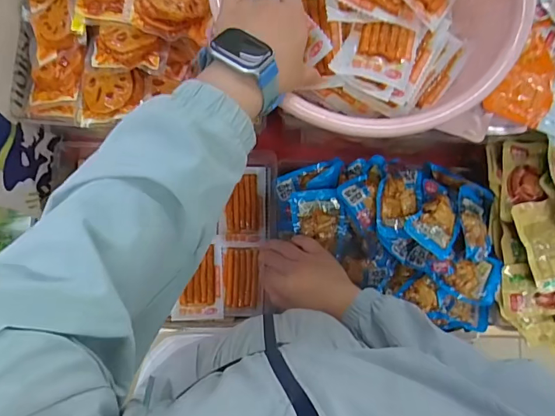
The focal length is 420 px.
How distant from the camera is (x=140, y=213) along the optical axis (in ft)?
0.895

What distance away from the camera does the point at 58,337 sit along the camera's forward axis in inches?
9.23

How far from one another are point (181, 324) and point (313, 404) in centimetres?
37.4

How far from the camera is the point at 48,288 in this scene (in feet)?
0.773

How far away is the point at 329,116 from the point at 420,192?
22.2cm

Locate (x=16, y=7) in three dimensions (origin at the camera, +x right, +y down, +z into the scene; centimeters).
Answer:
(-30.5, -23.4, 49.1)

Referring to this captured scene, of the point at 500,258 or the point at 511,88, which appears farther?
the point at 500,258

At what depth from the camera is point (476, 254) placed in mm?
550

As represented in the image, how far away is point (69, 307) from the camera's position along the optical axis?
0.777ft

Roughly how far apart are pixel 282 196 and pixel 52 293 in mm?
381

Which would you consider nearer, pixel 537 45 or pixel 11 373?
pixel 11 373

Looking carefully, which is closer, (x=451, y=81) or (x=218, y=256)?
(x=451, y=81)

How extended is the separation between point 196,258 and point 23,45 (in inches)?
14.92

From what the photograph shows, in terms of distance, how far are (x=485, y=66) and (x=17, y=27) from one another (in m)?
0.527

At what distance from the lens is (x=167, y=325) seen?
1.900 ft

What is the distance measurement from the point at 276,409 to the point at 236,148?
0.178 metres

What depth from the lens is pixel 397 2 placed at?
0.435 m

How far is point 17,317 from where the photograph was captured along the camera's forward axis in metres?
0.224

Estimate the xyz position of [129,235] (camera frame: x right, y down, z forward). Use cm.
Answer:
(-9.4, 1.7, 26.7)

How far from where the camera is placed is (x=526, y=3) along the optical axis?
42.1 cm

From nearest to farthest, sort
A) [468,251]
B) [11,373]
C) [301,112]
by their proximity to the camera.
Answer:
[11,373]
[301,112]
[468,251]

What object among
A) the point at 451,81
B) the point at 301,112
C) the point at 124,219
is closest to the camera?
the point at 124,219

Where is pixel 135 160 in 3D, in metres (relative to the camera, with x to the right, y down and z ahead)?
(-0.094, -0.032, 0.279)
